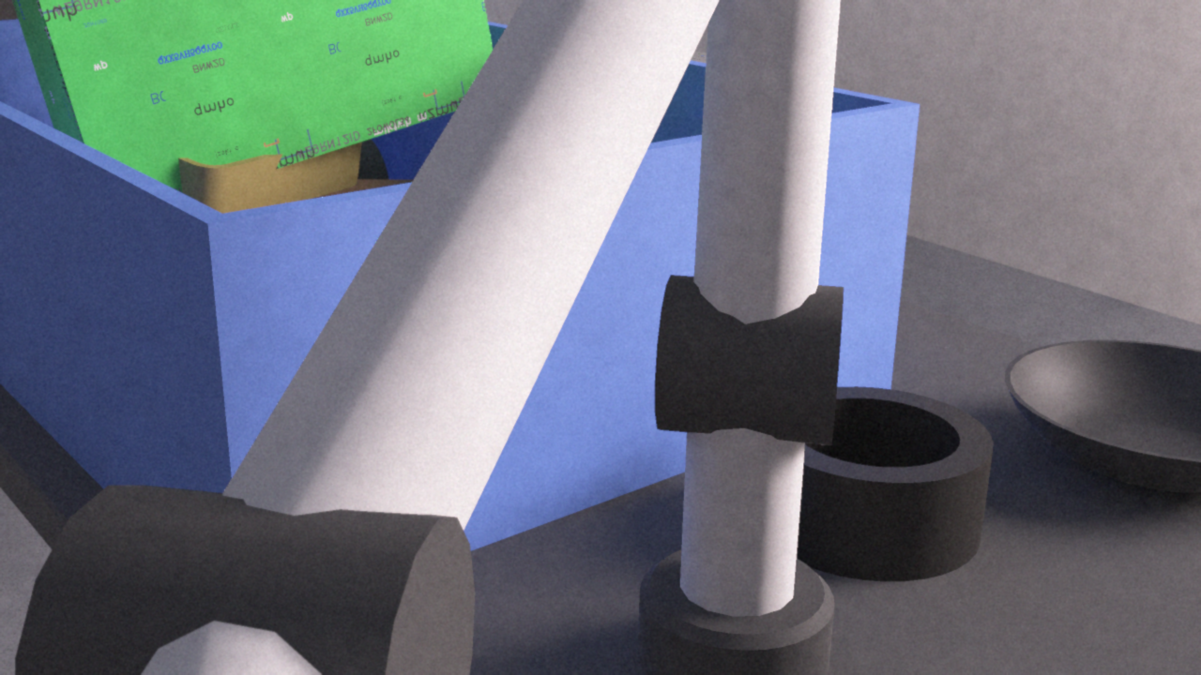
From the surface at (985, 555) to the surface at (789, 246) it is 23 cm.
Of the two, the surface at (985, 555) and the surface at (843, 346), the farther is the surface at (843, 346).
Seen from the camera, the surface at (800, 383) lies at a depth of 44 cm.
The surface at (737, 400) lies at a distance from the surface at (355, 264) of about 16 cm.
